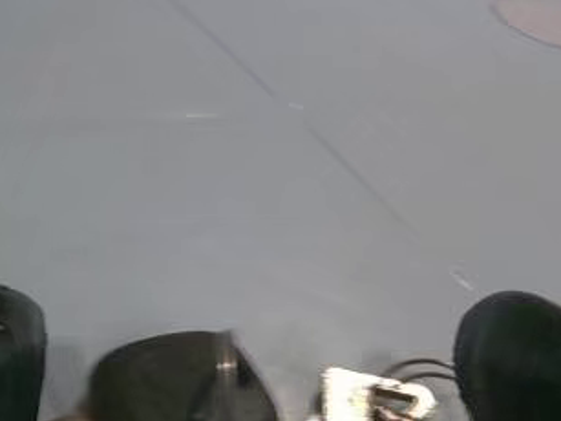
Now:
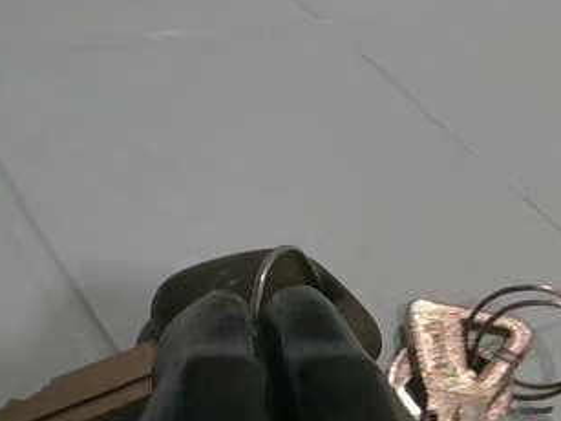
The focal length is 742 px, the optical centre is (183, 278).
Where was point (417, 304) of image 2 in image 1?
[330, 371]
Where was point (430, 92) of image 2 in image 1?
[377, 170]
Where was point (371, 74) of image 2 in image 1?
[324, 153]
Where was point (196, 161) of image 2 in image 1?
[150, 238]
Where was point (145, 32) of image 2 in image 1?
[118, 115]
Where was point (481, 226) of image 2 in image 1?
[406, 298]
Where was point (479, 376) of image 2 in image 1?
out of view
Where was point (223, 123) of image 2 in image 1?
[180, 201]
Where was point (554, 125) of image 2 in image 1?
[492, 201]
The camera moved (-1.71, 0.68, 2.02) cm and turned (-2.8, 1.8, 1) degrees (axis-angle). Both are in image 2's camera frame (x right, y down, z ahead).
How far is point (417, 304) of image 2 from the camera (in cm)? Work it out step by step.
Same point in image 1: (330, 371)
Lens distortion: small
Corrected for the turn = (330, 371) rotated by (2.8, -1.8, -1) degrees = (307, 332)
Shift in x = 307 - 417 = -110 px
Pixels from centre = 307 - 183 = 124 px
Depth = (focal length * move right - pixels from centre * move ahead) / shift = (742 * (-1.71) - 124 * 2.02) / (-110) = (-1268.82 - 250.48) / (-110) = -1519.3 / (-110) = 13.8 cm
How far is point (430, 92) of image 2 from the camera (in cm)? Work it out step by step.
Same point in image 1: (377, 170)
Lens distortion: small
Corrected for the turn = (377, 170) rotated by (2.8, -1.8, -1) degrees = (352, 130)
Shift in x = 352 - 430 = -78 px
Pixels from centre = 352 - 183 = 169 px
Depth = (focal length * move right - pixels from centre * move ahead) / shift = (742 * (-1.71) - 169 * 2.02) / (-78) = (-1268.82 - 341.38) / (-78) = -1610.2 / (-78) = 20.6 cm
